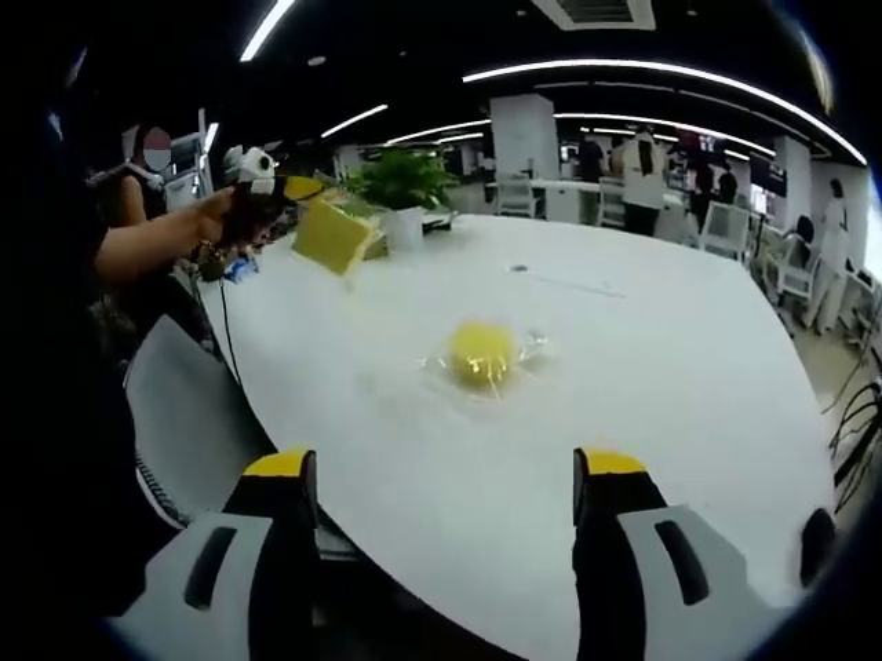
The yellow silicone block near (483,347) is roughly 7 cm across.
